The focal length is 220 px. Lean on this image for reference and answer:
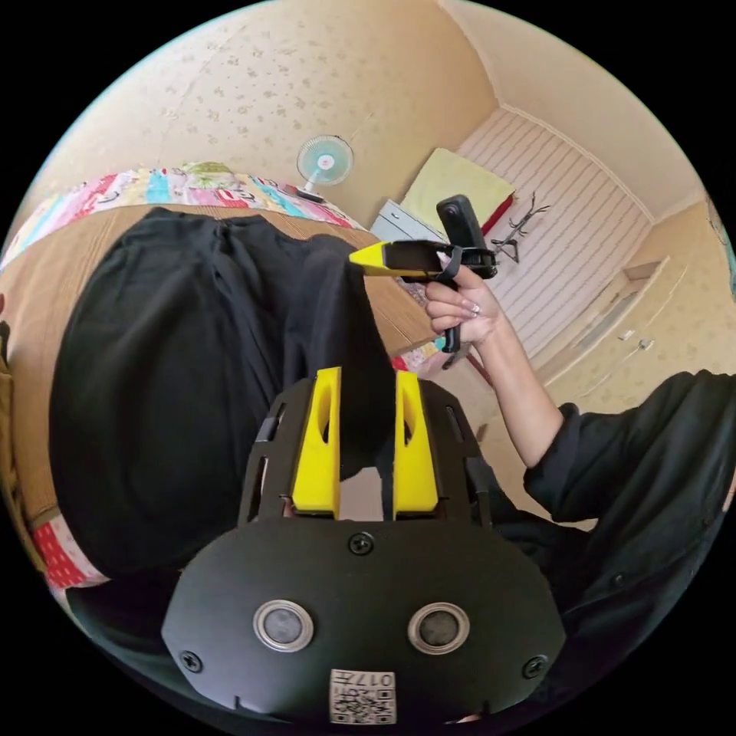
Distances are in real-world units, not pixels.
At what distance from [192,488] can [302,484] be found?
0.213 meters

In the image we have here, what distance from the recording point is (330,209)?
1247 millimetres

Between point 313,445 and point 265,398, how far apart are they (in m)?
0.216

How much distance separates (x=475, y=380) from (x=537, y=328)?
1002 mm

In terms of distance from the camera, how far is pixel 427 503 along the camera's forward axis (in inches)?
2.41

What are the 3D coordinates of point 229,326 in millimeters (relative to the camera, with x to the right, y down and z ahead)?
(-226, -79, 298)

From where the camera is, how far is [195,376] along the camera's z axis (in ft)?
0.736

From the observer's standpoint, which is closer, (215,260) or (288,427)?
(288,427)

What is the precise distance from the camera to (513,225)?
167.8 cm

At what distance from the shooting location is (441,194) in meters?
1.782

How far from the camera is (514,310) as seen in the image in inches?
83.45

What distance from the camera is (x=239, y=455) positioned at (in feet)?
0.683

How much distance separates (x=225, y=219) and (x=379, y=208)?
223.1 cm

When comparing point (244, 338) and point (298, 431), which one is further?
point (244, 338)

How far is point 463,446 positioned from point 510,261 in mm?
2737

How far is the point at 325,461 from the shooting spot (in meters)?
0.072

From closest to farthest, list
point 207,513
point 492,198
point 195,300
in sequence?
1. point 207,513
2. point 195,300
3. point 492,198

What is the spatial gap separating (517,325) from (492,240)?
1.024 metres

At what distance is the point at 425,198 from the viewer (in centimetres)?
187.9

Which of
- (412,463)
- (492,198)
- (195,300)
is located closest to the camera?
(412,463)

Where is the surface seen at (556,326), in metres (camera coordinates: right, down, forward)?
(2.150, -0.571, 1.897)

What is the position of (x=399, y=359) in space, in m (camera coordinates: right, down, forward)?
(0.072, -0.043, 0.533)

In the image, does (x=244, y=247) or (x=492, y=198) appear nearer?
(x=244, y=247)
